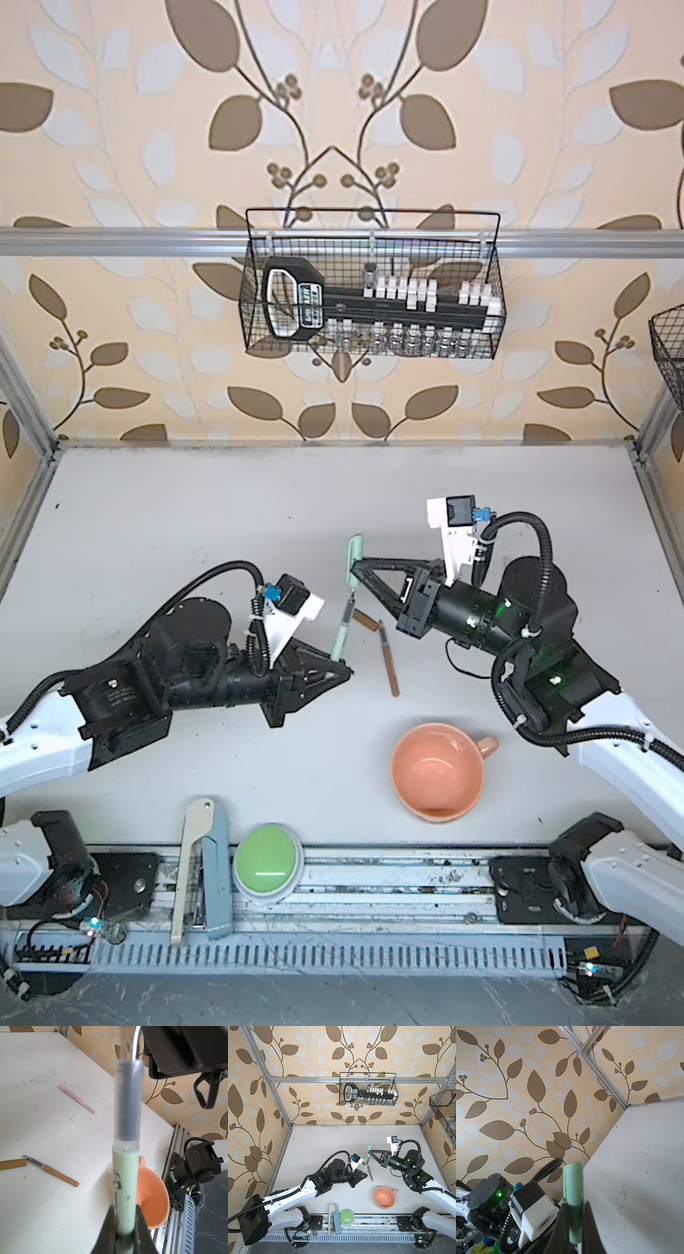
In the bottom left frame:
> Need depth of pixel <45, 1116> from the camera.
356 millimeters.
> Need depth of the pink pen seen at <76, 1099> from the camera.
430 millimeters.
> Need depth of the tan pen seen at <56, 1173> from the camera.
283 millimeters.
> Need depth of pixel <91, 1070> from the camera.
563 millimeters.
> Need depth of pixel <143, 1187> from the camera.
322 millimeters.
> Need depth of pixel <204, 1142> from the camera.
321 millimeters.
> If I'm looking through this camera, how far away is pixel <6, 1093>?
348 millimeters.
